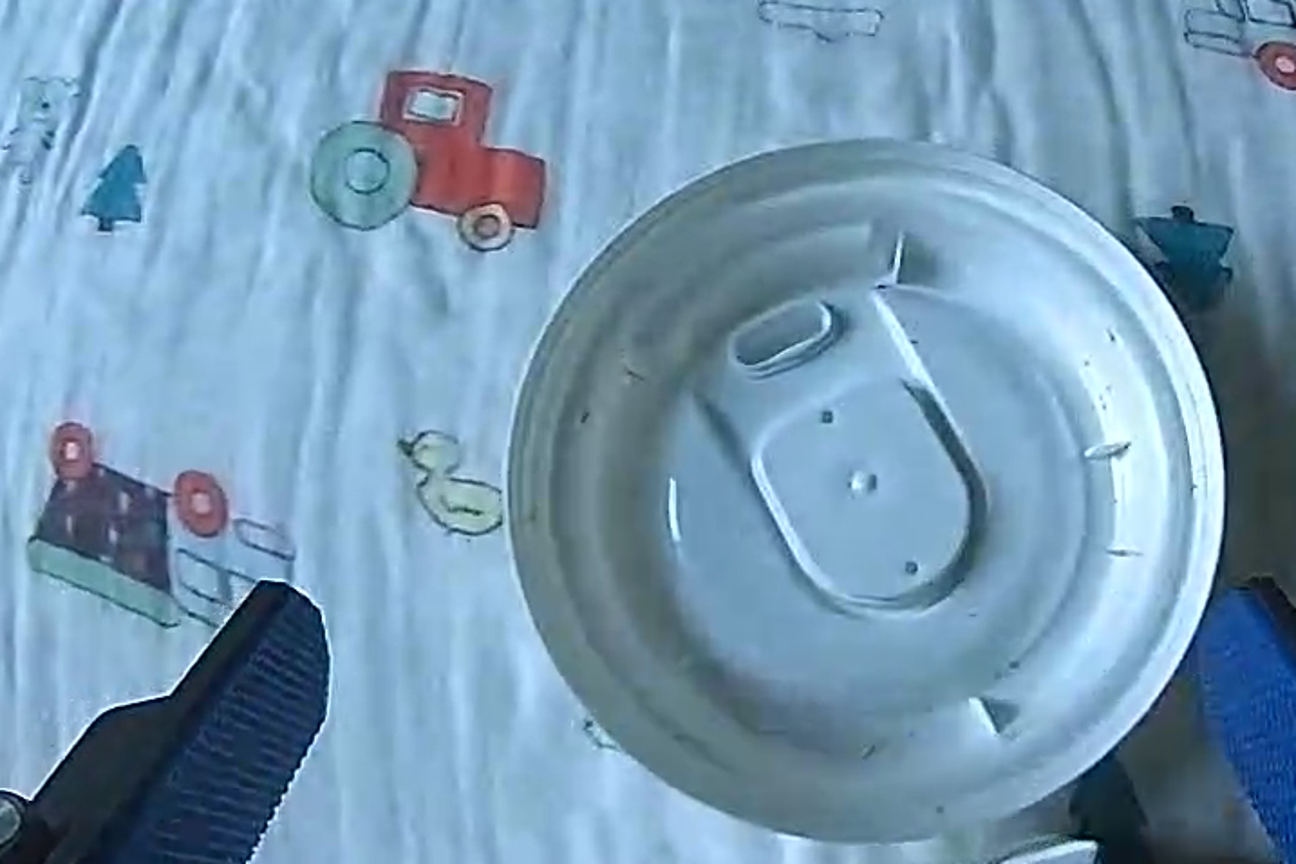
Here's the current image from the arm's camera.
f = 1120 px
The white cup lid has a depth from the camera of 160 mm.
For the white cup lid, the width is 98 mm.
